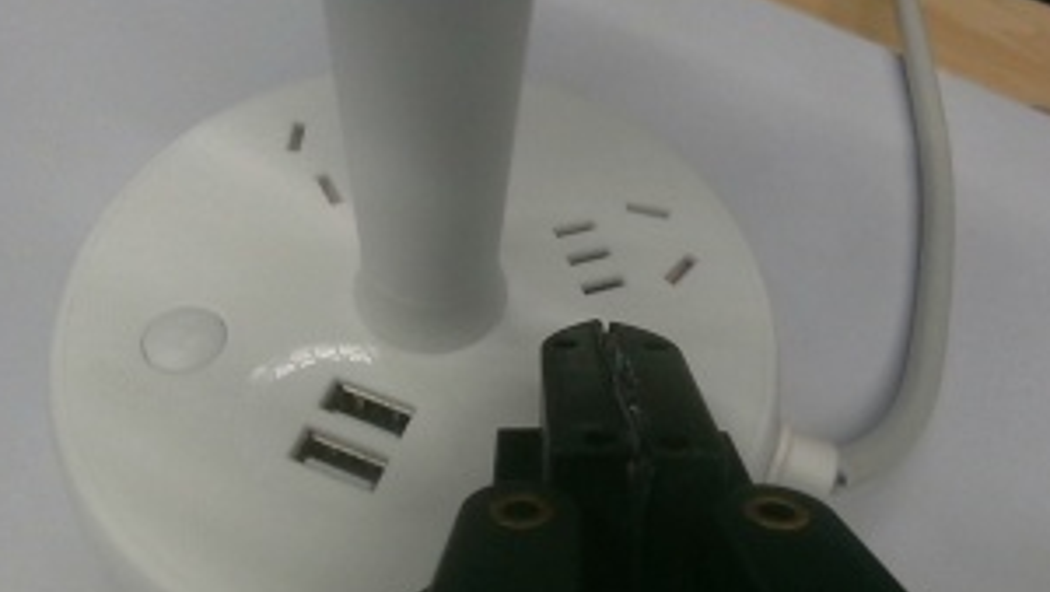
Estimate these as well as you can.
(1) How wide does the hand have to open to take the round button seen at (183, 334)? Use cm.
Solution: 1.3 cm wide.
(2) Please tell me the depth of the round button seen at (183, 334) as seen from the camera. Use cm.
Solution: 11.6 cm.
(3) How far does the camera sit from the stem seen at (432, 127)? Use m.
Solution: It's about 0.085 m away.
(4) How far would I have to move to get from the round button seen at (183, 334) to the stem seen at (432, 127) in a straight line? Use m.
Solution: Roughly 0.056 m.
